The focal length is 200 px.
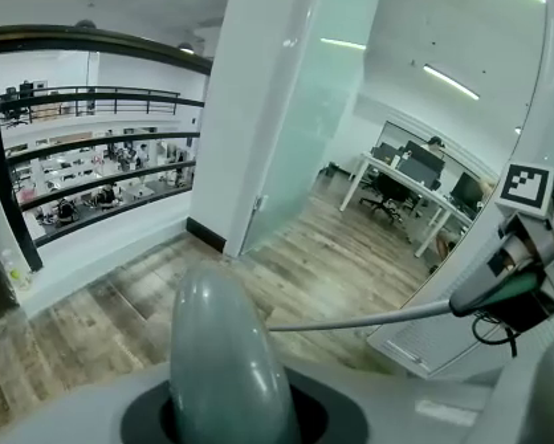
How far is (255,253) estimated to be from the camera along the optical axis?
4.061 feet

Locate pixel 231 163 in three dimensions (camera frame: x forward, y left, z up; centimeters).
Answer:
(94.3, 21.1, 28.5)

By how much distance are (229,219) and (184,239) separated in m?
0.33

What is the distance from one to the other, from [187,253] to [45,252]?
725mm

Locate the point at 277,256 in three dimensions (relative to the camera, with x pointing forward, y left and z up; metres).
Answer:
(1.301, -0.008, -0.223)

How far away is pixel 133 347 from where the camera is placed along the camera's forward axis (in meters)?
0.50

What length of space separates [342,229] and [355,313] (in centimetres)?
111.9

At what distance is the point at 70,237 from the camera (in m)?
0.66

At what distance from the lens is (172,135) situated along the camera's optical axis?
93.8 cm

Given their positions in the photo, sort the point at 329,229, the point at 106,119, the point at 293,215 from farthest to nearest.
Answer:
the point at 106,119, the point at 329,229, the point at 293,215

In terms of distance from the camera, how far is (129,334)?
528 millimetres

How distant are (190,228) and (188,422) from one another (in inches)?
48.68

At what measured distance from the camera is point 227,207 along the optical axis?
3.381ft

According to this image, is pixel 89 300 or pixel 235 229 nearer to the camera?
pixel 89 300

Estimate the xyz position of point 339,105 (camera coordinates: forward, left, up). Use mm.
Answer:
(1383, -468, 831)

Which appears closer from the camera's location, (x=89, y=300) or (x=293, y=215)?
(x=89, y=300)

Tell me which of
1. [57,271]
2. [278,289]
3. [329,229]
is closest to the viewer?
[57,271]

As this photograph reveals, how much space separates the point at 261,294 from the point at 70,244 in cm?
98.8

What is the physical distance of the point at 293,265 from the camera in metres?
1.28

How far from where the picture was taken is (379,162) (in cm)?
246.3

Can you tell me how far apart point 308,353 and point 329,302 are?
37.9 cm

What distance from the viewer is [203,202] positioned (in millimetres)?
1078

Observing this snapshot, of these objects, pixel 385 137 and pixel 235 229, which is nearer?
pixel 235 229
